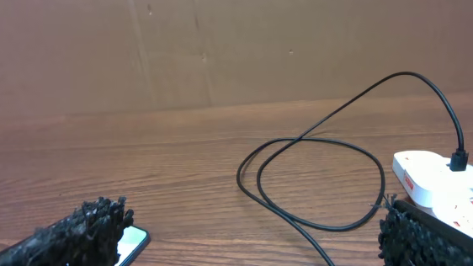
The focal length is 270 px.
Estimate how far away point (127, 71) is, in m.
0.626
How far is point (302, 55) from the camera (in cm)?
57.7
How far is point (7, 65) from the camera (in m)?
0.642
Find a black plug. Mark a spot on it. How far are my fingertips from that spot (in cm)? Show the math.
Where the fingertips would meet: at (255, 213), depth ≈ 9.5 cm
Black plug: at (459, 157), depth ≈ 27.3 cm
Ahead = object depth - fingertip depth = 27.3 - 9.5 = 17.8 cm
Right of the fingertips ≈ 20.5 cm
Down from the fingertips ≈ 1.0 cm
Distance = √(ahead² + right² + down²) = √(17.8² + 20.5² + 1.0²) = 27.2 cm
